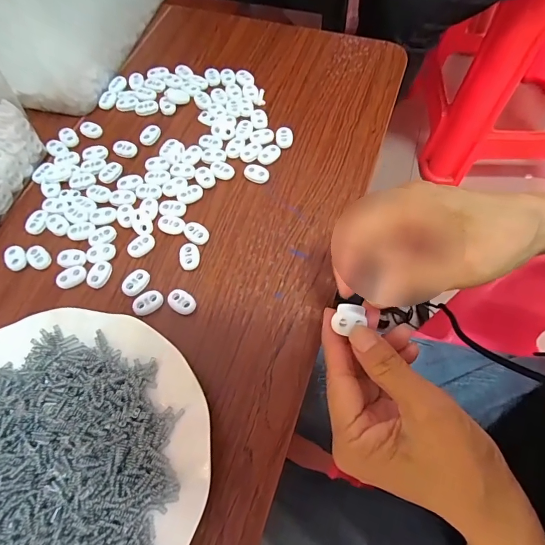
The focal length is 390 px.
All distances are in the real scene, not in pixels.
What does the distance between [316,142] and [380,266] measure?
0.178m

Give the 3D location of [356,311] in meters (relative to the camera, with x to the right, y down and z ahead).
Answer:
(0.051, 0.024, 0.239)

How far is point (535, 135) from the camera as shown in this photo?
2.761 feet

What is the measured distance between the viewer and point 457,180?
3.150 feet

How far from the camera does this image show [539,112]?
1.130 m

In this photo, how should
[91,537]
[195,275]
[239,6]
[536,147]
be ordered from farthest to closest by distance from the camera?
[536,147], [239,6], [195,275], [91,537]

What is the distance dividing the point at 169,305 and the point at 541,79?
124.1cm

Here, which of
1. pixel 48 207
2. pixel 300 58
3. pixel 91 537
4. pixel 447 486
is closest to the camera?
pixel 447 486

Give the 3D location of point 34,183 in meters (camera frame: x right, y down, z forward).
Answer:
(-0.215, -0.081, 0.354)

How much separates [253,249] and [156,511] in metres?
0.187

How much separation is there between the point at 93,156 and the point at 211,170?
0.114m

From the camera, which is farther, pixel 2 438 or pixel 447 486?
pixel 2 438

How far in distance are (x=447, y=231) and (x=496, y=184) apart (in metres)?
0.927

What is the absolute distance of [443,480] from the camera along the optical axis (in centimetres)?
19.2

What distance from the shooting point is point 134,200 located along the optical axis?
33.6cm

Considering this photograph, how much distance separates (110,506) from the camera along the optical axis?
8.71 inches

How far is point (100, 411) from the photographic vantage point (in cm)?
24.3

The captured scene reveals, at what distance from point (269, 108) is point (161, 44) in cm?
18.0

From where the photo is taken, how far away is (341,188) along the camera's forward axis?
1.113 feet

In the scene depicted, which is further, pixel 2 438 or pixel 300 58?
pixel 300 58

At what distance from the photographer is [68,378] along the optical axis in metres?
0.253

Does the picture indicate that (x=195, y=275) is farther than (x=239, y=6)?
No

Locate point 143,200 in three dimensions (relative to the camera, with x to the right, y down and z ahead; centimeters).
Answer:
(-10.9, -6.1, 33.3)
